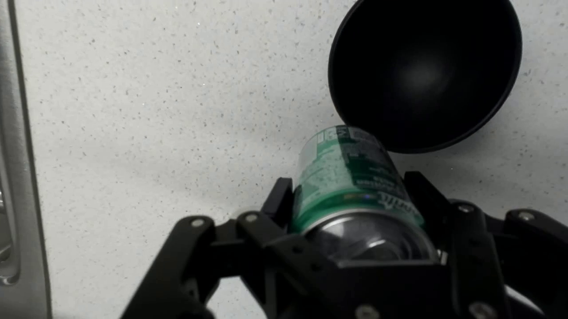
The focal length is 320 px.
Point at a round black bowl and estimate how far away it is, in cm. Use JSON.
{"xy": [424, 56], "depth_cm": 25.7}
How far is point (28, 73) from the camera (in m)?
0.32
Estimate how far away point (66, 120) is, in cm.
33.3
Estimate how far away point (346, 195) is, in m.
0.12
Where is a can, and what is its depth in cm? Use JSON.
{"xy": [356, 216], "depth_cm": 11.8}
